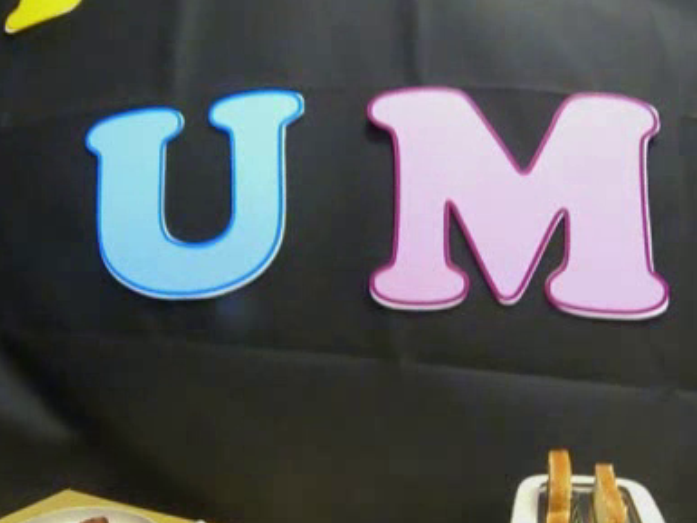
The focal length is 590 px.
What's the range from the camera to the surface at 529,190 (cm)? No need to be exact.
I'd say 64 cm.
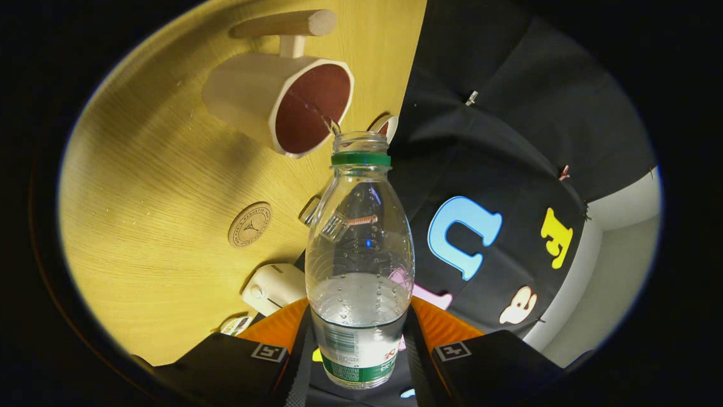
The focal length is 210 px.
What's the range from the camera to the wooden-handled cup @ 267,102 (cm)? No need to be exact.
I'd say 10 cm.
